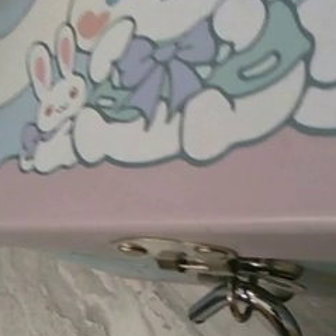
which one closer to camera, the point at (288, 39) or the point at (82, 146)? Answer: The point at (288, 39)
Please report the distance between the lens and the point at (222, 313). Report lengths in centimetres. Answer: ~15.0 cm
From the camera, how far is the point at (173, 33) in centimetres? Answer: ~8.6 cm
